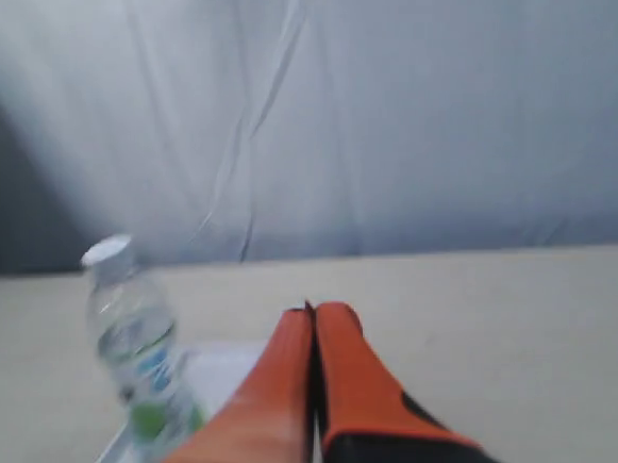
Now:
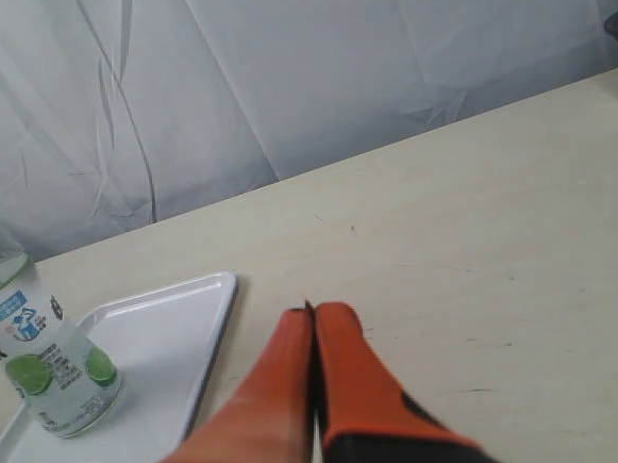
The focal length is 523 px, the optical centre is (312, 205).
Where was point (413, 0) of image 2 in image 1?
[534, 133]
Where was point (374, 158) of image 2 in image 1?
[462, 263]
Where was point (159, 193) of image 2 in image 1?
[255, 234]
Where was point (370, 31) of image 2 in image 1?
[487, 149]
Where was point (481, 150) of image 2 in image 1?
[567, 294]
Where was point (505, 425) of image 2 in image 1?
out of view
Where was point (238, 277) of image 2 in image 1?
hidden
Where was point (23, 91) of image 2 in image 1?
[166, 123]
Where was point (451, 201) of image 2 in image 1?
[531, 343]
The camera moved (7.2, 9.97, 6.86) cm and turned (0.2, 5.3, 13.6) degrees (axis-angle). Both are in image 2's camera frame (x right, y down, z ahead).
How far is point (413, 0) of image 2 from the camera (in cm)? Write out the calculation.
Same point in image 1: (534, 133)
Lens distortion: small
Without the rotation = (534, 133) rotated by (-0.2, -5.3, -13.6) degrees = (457, 94)
Shift in y = 94 − 0 = 94 px
Pixels from centre = 94 − 205 = -111 px
Depth = (focal length × move down − pixels from centre × move ahead) ÷ shift = (523 × 9.97 − (-111) × 6.86) ÷ 94 = (5214.31 − (-761.46)) ÷ 94 = 5975.77 ÷ 94 = 63.6 cm
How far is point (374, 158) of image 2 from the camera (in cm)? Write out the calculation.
Same point in image 1: (462, 263)
Lens distortion: small
Without the rotation = (462, 263) rotated by (-0.2, -5.3, -13.6) degrees = (421, 233)
Shift in y = 233 − 158 = 75 px
Pixels from centre = 233 − 205 = 28 px
Depth = (focal length × move down − pixels from centre × move ahead) ÷ shift = (523 × 9.97 − 28 × 6.86) ÷ 75 = (5214.31 − 192.08) ÷ 75 = 5022.23 ÷ 75 = 67.0 cm
